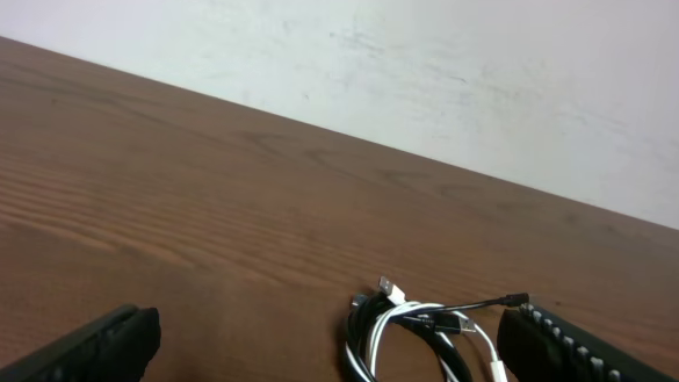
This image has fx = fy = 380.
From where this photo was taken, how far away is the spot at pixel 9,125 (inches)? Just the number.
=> 14.5
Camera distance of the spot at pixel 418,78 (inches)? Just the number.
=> 22.3
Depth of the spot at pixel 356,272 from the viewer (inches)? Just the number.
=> 14.1
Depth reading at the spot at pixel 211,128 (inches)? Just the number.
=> 19.5
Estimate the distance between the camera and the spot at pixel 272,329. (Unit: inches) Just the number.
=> 10.9
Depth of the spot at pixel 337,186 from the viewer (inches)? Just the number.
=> 18.7
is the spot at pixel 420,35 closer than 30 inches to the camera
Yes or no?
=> yes
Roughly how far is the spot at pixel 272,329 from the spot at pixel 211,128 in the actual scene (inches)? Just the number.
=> 12.2
